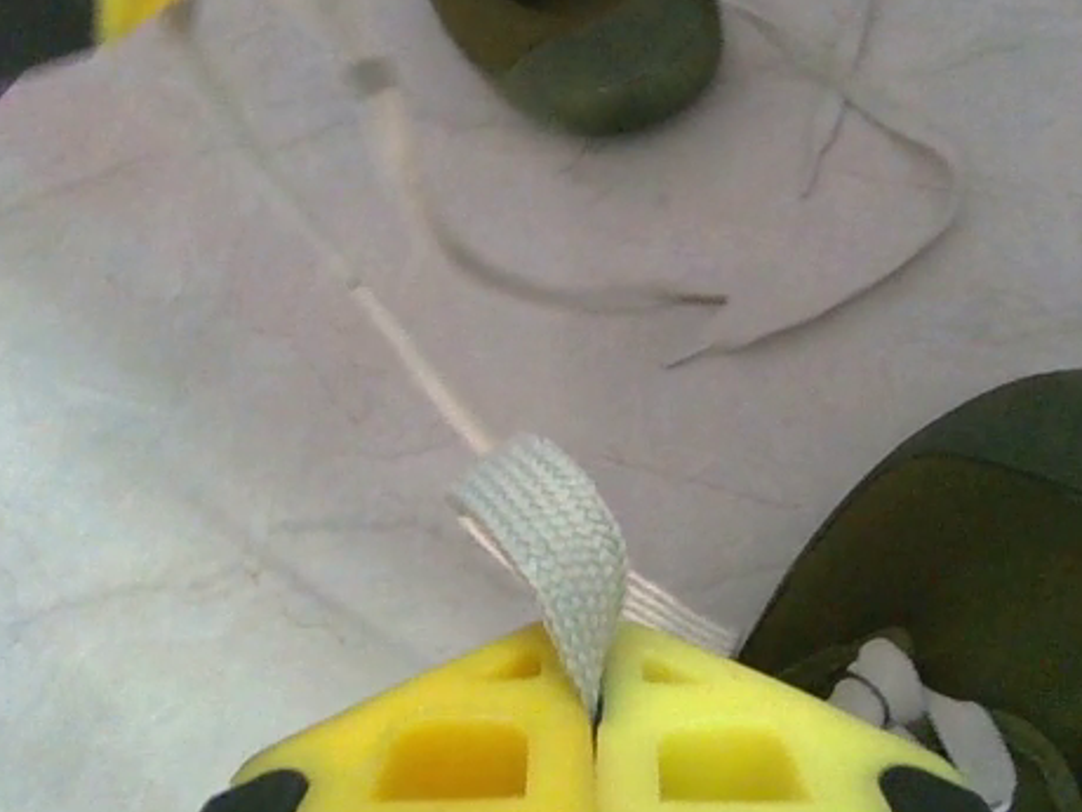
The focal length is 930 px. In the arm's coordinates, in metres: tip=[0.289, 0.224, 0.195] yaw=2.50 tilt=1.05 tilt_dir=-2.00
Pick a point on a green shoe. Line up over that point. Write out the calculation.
Green shoe: pixel (1076, 549)
Going straight down, the gripper lands at: (837, 805)
Error right in the picture ≈ 0.066 m
Error up in the picture ≈ 0.047 m
Picture right, in the arm's axes = (cos(yaw), sin(yaw)) = (cos(2.50), sin(2.50)) = (-0.801, 0.598)
Picture up, in the arm's axes = (-sin(yaw), cos(yaw)) = (-0.598, -0.801)
Move = error right · picture right + error up · picture up = 0.066 · (-0.801, 0.598) + 0.047 · (-0.598, -0.801) = (-0.081, 0.002) m
New position = tip + move = (0.289, 0.224) + (-0.081, 0.002) = (0.208, 0.226) m
Distance to move = √((-0.081)² + 0.002²) = 0.081 m
Already lined up (within 0.02 m)? 0.081 ≥ 0.02, so no
